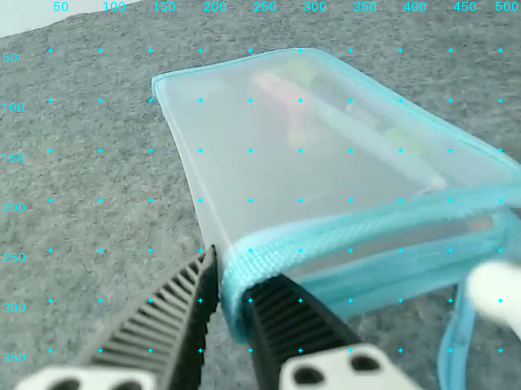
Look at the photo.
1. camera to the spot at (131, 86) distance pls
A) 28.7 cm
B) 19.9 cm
A
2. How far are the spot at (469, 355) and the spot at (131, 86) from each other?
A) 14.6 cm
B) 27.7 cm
B
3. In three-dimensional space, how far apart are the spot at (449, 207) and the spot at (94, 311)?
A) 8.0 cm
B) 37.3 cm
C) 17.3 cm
C
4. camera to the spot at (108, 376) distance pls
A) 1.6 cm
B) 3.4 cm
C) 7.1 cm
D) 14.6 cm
C
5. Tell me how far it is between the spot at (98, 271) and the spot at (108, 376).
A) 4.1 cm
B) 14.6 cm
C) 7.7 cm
B
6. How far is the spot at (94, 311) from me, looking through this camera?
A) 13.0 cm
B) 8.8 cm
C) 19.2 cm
C
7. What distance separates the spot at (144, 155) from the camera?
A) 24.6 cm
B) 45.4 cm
A
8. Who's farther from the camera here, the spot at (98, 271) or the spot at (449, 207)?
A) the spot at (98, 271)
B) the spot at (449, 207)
A
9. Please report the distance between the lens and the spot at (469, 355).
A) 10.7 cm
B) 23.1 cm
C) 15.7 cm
C
